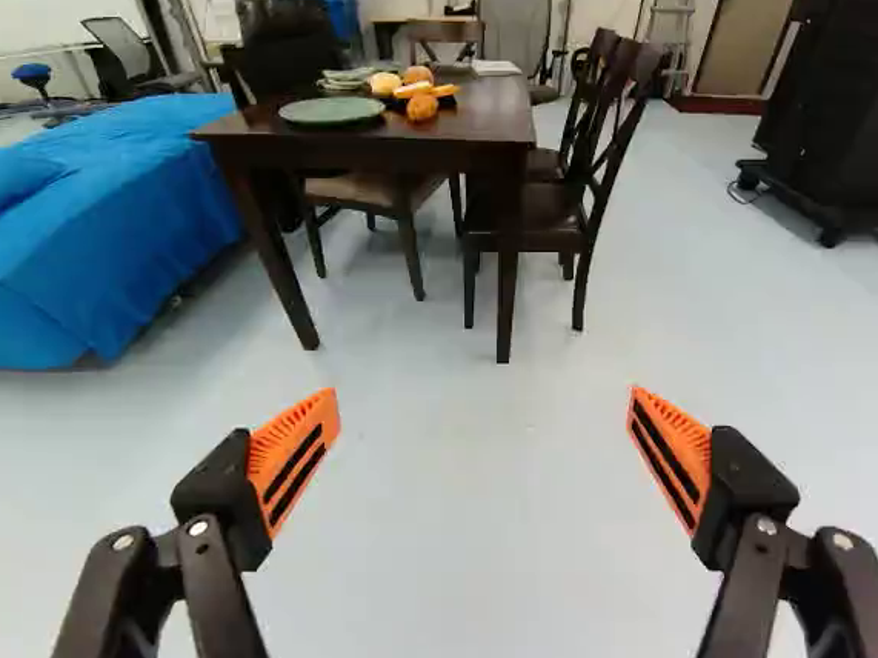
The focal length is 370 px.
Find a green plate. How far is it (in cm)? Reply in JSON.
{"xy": [334, 109], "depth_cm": 92.2}
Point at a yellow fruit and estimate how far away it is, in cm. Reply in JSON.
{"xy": [423, 108], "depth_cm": 91.2}
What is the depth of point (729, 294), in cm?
156.2
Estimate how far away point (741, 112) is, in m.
4.183
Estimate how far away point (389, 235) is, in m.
1.931
